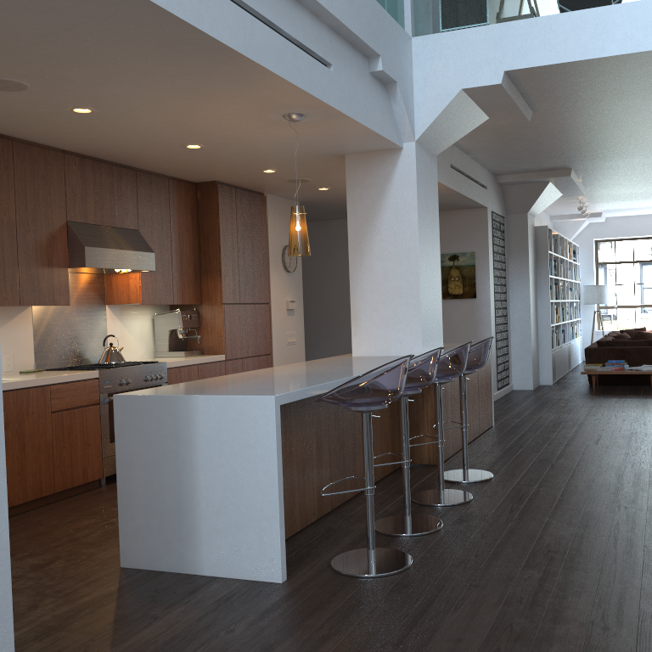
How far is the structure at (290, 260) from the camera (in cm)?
833.1
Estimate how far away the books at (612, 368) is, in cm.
1061.4
